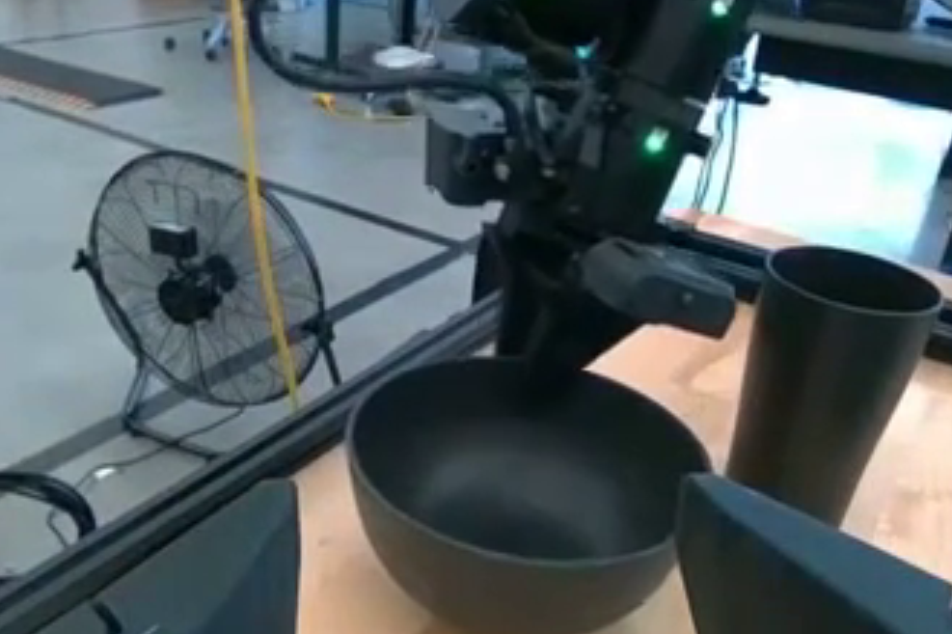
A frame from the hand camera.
The approach depth from the fingertips to the bowl at (513, 482) is about 11.9 inches.
The bowl at (513, 482) is positioned to the gripper's right.
Relative to the jaws, the side-to-side position of the cup at (802, 363) is 6.8 inches right.
Along where the gripper points, the separation between its tips and the cup at (802, 363) is 11.7 inches.
